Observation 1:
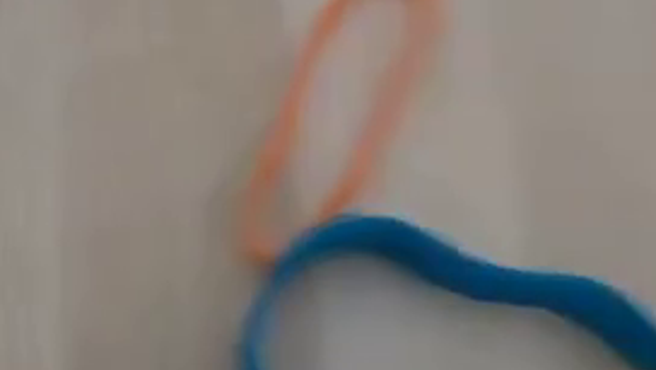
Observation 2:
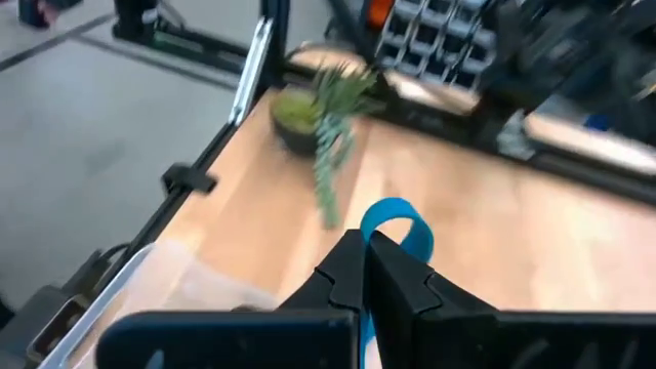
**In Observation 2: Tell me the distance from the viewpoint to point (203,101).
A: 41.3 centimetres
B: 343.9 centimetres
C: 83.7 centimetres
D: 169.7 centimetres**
D: 169.7 centimetres

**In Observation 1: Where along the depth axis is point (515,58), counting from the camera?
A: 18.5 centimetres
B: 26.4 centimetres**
A: 18.5 centimetres

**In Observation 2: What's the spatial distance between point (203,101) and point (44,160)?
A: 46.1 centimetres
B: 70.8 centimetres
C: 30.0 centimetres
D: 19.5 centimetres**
B: 70.8 centimetres

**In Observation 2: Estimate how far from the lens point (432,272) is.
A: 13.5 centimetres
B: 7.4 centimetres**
B: 7.4 centimetres

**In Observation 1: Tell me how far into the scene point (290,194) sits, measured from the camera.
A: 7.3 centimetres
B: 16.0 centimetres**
B: 16.0 centimetres

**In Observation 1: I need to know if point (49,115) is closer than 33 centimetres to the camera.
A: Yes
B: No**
A: Yes

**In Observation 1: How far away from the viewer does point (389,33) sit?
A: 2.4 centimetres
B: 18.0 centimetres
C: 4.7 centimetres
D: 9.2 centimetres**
B: 18.0 centimetres

